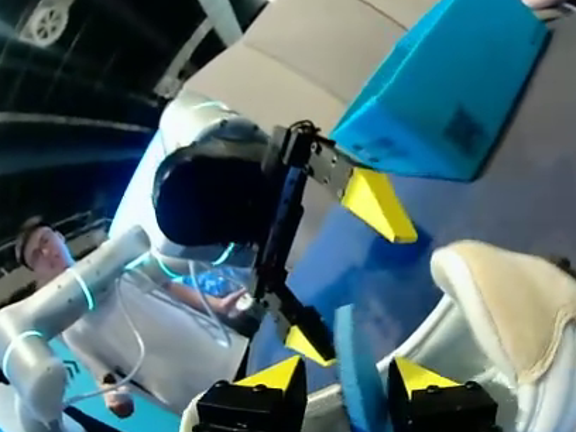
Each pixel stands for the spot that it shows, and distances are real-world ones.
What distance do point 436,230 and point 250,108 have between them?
1808 millimetres

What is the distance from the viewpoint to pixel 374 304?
345 mm

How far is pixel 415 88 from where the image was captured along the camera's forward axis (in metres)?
0.27

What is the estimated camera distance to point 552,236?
0.481 feet

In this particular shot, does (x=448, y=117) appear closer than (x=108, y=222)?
Yes

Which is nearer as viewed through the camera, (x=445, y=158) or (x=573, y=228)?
(x=573, y=228)

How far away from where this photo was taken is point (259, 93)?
1947 millimetres

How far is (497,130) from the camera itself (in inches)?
10.61

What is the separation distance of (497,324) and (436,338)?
0.07 metres

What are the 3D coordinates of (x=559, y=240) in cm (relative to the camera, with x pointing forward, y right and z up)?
(13.9, 18.2, -1.1)

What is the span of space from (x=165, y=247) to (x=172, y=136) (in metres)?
0.14

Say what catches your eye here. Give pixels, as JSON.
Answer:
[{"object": "thin blue insole", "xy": [363, 418]}]

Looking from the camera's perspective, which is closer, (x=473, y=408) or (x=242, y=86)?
(x=473, y=408)

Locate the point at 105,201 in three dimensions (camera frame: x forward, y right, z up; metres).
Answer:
(5.328, -3.820, 0.409)

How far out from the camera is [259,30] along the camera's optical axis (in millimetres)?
2034

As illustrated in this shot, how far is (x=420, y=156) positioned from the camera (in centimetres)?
33.5

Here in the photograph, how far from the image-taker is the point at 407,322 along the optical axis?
262 mm

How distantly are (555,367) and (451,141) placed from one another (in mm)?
279
